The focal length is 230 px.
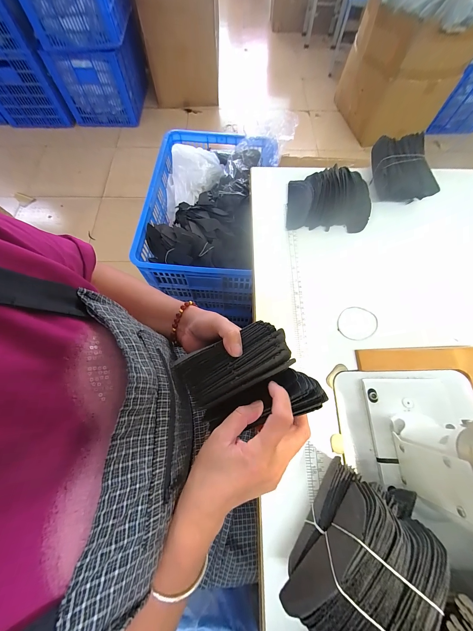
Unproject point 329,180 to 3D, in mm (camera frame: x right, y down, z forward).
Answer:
(174, -252, 429)

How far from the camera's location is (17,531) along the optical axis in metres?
0.133

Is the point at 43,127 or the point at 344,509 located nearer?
the point at 344,509

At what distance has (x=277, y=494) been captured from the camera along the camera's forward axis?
29.7 cm

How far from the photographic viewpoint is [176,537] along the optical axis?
205 mm

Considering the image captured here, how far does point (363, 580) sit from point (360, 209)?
50.6cm

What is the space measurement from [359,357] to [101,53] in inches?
90.55

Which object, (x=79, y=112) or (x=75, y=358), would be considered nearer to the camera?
(x=75, y=358)

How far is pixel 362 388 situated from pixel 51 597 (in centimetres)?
35.5

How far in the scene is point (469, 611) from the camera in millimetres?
190

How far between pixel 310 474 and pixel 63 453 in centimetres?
27.8

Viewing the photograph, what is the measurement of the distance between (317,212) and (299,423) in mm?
378

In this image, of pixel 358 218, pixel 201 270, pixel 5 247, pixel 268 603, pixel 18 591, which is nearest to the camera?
pixel 18 591

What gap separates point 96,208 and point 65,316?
181.8cm

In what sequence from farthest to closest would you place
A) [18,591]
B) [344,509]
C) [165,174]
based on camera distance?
[165,174], [344,509], [18,591]

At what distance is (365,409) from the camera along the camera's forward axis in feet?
1.054

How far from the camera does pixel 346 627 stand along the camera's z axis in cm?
17.8

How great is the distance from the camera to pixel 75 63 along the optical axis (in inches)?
58.84

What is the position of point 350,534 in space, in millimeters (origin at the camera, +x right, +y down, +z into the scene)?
(101, 195, 205)

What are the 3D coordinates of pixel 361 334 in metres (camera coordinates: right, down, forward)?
(0.198, 0.031, 0.365)

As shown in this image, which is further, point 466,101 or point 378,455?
point 466,101

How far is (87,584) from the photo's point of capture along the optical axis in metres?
0.141

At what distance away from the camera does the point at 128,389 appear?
172 millimetres
